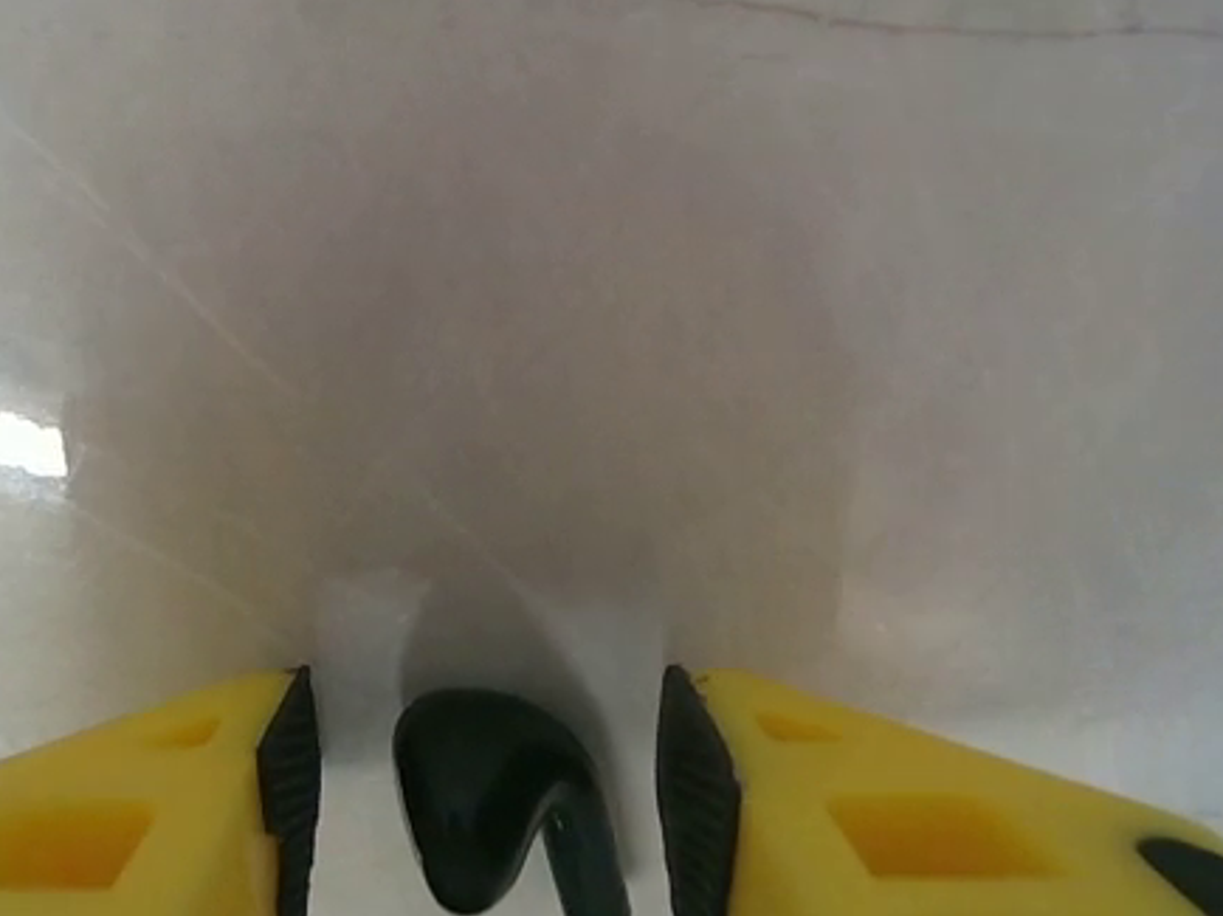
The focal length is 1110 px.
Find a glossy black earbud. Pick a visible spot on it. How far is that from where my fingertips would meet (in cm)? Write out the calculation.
Where the fingertips would meet: pixel (486, 728), depth ≈ 9.3 cm
Glossy black earbud: pixel (491, 770), depth ≈ 8.9 cm
Forward = object depth − fingertip depth = 8.9 − 9.3 = -0.4 cm
Right of the fingertips ≈ 0.0 cm
Down from the fingertips ≈ 0.2 cm
Distance = √(forward² + right² + down²) = √((-0.4)² + 0.0² + 0.2²) = 0.4 cm
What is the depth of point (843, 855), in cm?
6.1
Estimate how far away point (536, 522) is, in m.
0.087
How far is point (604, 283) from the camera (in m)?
0.079
